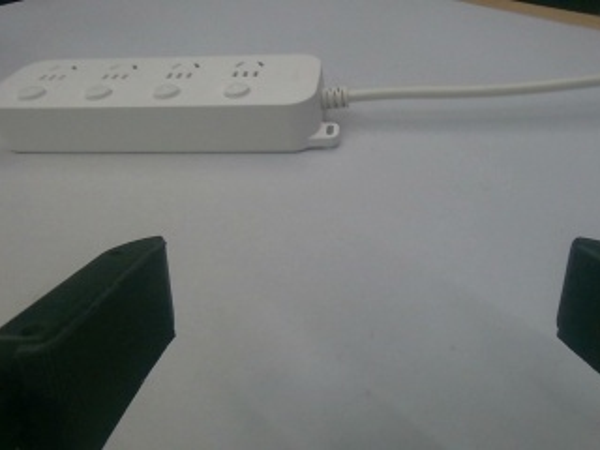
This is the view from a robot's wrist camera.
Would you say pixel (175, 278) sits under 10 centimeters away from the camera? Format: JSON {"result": false}
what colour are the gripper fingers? very dark green, almost black
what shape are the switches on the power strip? round or oval
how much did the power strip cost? can't tell from the photo
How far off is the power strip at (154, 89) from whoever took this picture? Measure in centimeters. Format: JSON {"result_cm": 24.6}
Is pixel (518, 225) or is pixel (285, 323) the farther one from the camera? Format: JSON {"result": "pixel (518, 225)"}
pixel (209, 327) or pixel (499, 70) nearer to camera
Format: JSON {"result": "pixel (209, 327)"}
